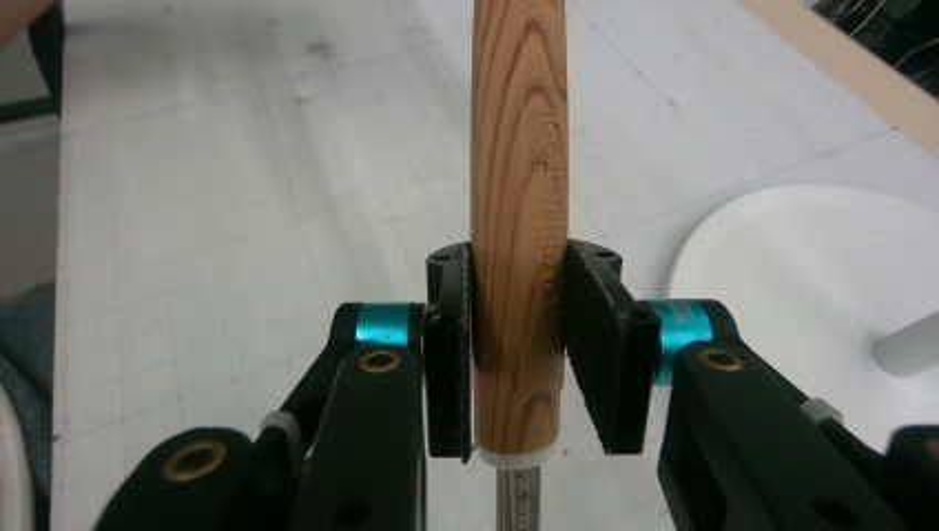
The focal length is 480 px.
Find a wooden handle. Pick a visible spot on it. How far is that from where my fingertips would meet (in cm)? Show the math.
Where the fingertips would meet: at (507, 293), depth ≈ 11.2 cm
Wooden handle: at (519, 43), depth ≈ 8.5 cm
Ahead = object depth - fingertip depth = 8.5 - 11.2 = -2.7 cm
Right of the fingertips ≈ 0.0 cm
Down from the fingertips ≈ -4.6 cm
Total distance = √(ahead² + right² + down²) = √((-2.7)² + 0.0² + (-4.6)²) = 5.3 cm
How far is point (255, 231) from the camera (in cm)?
26.0
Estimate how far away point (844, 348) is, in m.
0.219
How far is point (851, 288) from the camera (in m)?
0.237
